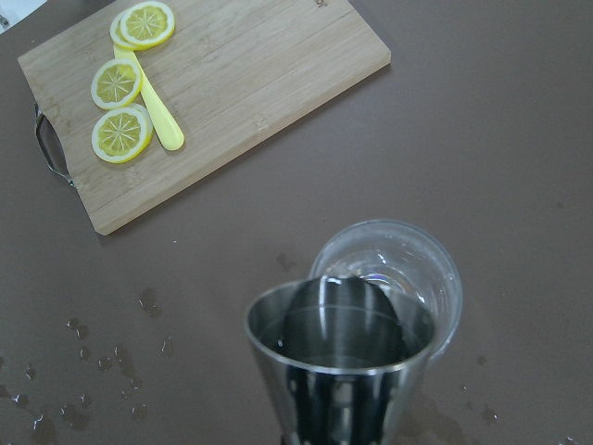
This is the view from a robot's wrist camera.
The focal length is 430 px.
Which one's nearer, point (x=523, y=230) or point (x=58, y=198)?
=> point (x=523, y=230)
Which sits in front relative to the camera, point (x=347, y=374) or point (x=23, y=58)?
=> point (x=347, y=374)
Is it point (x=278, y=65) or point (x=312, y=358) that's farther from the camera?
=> point (x=278, y=65)
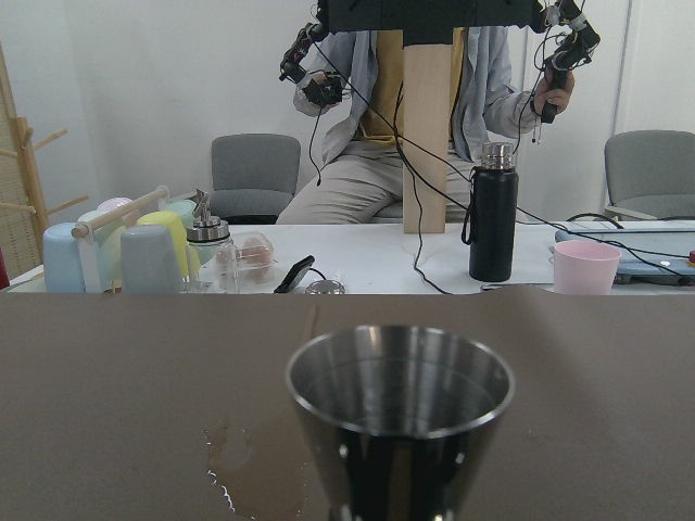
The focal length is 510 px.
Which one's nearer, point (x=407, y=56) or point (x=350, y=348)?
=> point (x=350, y=348)
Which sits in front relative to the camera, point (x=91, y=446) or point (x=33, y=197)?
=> point (x=91, y=446)
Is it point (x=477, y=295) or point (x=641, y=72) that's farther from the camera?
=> point (x=641, y=72)
